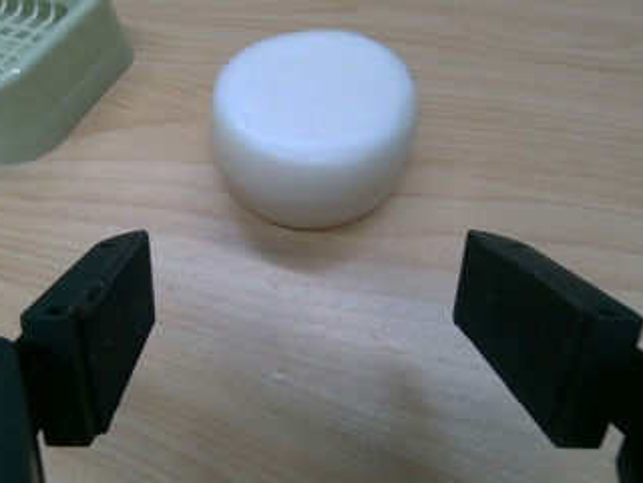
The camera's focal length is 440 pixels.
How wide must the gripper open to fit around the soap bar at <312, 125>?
2.3 inches
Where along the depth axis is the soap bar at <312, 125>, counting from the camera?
4.9 inches
